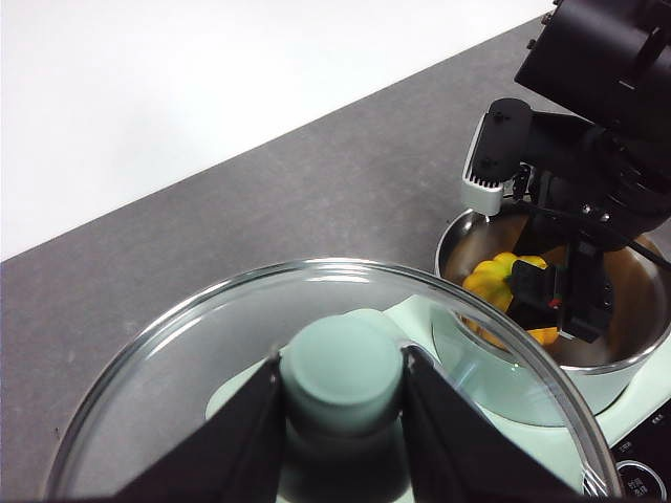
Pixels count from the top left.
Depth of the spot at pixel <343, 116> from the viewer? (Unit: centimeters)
72.4 cm.
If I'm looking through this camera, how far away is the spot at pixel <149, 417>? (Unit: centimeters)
15.5 cm.
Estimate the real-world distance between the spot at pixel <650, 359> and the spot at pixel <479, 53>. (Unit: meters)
0.593 m.
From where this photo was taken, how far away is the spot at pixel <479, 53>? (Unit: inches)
31.3 in.
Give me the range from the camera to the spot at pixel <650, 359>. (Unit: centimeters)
37.1 cm.
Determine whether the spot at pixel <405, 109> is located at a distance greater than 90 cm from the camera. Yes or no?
No.
